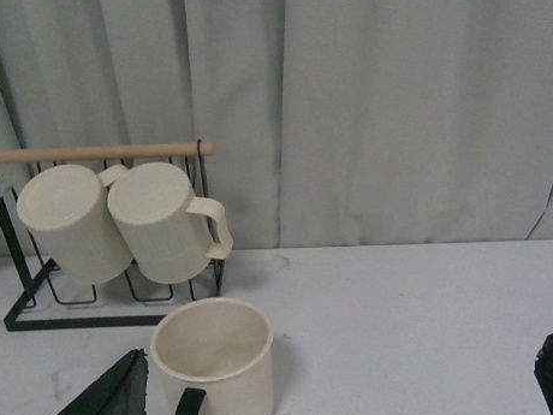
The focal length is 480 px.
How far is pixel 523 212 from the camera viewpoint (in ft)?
1.95

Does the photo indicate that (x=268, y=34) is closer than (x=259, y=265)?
Yes

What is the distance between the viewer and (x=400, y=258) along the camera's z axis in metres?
0.60

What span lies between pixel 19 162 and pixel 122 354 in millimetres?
216

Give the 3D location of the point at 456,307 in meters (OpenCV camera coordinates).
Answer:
(0.196, 0.109, 0.512)

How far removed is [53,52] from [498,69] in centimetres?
44.6

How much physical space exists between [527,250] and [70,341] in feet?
1.83

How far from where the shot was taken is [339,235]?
0.62 m

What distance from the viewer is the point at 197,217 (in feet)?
1.43

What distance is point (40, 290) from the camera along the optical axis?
1.816 feet

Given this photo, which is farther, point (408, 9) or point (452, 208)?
point (452, 208)

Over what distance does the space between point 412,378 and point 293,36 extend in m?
0.34

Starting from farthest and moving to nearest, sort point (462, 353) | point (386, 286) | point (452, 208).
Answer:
point (452, 208) → point (386, 286) → point (462, 353)

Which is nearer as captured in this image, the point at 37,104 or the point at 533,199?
the point at 37,104

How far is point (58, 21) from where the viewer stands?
475mm

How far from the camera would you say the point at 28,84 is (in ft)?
1.72

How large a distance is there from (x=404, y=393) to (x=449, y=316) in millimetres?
125

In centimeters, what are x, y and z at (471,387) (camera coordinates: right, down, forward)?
(17.4, 16.0, 41.0)

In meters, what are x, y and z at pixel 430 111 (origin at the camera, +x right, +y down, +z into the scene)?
(0.166, -0.103, 0.519)

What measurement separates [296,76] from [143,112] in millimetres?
164

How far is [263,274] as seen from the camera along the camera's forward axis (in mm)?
580

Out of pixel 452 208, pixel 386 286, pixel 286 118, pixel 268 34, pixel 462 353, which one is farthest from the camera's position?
pixel 452 208

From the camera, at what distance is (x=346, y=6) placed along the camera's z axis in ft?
1.50
